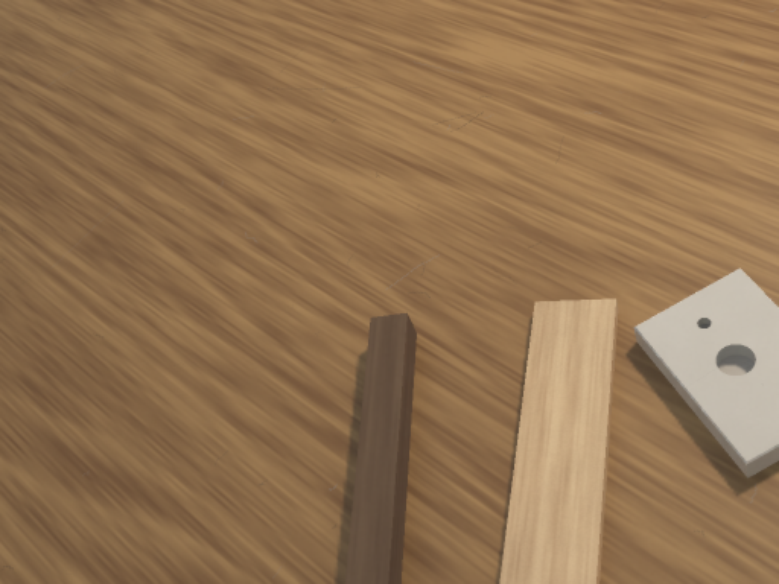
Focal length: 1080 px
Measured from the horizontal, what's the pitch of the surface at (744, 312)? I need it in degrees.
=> 0
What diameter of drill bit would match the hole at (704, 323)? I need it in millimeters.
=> 4
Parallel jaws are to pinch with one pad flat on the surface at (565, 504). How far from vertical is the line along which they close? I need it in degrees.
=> 0
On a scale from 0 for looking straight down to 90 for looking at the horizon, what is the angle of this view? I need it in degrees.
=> 42
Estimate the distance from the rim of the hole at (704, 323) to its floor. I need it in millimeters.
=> 3
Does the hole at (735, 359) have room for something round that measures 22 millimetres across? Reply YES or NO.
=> NO
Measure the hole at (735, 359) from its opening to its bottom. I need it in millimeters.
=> 6
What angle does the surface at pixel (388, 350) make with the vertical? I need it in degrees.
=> 90
